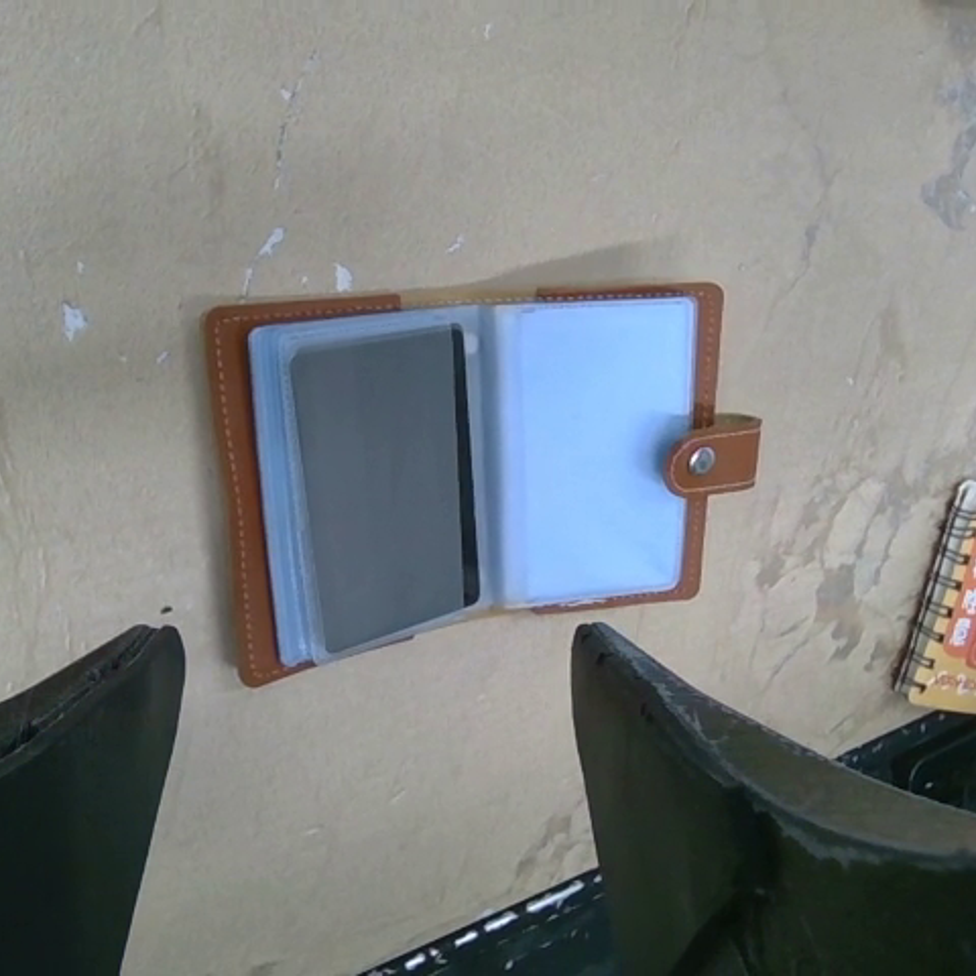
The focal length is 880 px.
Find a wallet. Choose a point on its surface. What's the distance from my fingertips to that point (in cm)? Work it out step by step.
Where the fingertips would meet: at (374, 644), depth ≈ 14.8 cm
Wallet: at (480, 448), depth ≈ 26.1 cm
Forward = object depth - fingertip depth = 26.1 - 14.8 = 11.3 cm
Right of the fingertips ≈ 2.6 cm
Down from the fingertips ≈ -3.9 cm
Total distance = √(forward² + right² + down²) = √(11.3² + 2.6² + (-3.9)²) = 12.2 cm
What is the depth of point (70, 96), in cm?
19.8
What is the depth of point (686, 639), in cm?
33.6
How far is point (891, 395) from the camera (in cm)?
36.3
